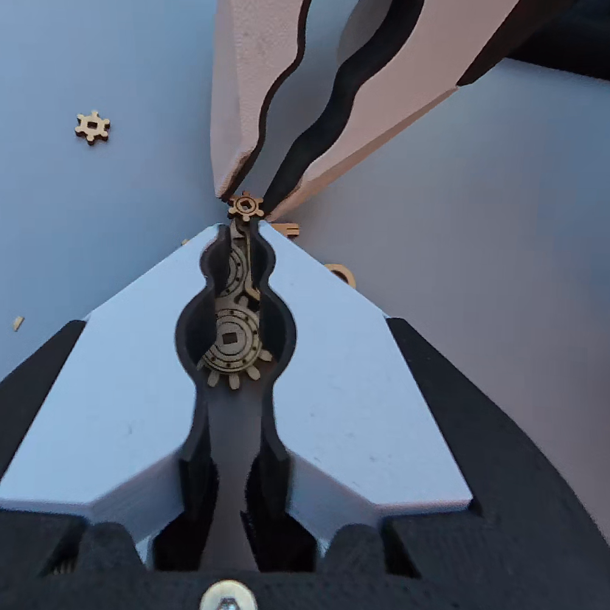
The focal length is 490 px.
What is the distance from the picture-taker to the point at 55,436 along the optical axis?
0.070 m

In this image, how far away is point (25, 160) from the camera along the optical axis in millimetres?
148

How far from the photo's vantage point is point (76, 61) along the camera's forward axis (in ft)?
0.526

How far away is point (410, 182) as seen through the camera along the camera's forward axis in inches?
7.75

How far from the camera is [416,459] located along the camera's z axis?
0.074m

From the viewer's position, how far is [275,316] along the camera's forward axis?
0.332 ft

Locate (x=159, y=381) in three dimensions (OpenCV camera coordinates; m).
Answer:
(-0.025, 0.013, 0.081)

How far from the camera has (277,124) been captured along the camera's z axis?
0.600ft

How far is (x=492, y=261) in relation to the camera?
0.201 metres

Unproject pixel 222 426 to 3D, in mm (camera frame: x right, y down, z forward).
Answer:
(-27, 37, 154)

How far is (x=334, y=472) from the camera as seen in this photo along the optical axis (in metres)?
0.070

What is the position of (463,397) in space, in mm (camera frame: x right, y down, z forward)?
(24, 14, 84)
